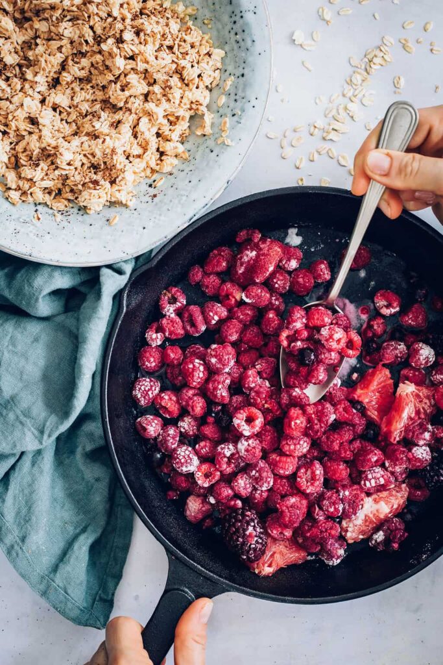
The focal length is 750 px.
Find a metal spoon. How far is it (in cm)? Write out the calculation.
Position in the image: (391, 141)
Edge pixels: (306, 391), (407, 102)
Apparent size = sqrt((407 - 306)**2 + (391 - 102)**2) = 306 px
Real size ~ 17.8 cm
Distance = focal length * real size / apparent size = 750 * 17.8 / 306 = 43.6 cm
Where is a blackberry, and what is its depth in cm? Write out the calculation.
Position in the image: (244, 534)
Edge pixels: (233, 510), (257, 560)
Apparent size = sqrt((257 - 233)**2 + (560 - 510)**2) = 55 px
Real size ~ 3.5 cm
Distance = focal length * real size / apparent size = 750 * 3.5 / 55 = 47.7 cm
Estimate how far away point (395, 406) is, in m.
0.485
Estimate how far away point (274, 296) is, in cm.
50.0
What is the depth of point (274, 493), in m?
0.482
